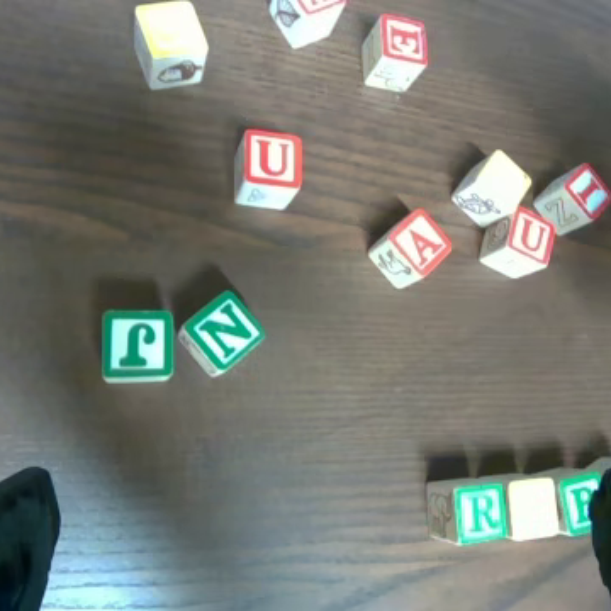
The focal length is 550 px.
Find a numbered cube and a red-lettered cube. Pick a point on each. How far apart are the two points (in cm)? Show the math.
Numbered cube: at (396, 43), depth ≈ 32.6 cm
Red-lettered cube: at (269, 168), depth ≈ 28.3 cm
Offset in the image plane ≈ 11.2 cm
Depth offset = 32.6 - 28.3 = 4.3 cm
Distance = √(offset in the image plane² + depth offset²) = √(11.2² + 4.3²) = 12.0 cm
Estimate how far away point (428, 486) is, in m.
0.31
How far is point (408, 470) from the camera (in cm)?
30.8
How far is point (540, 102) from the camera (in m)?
0.40
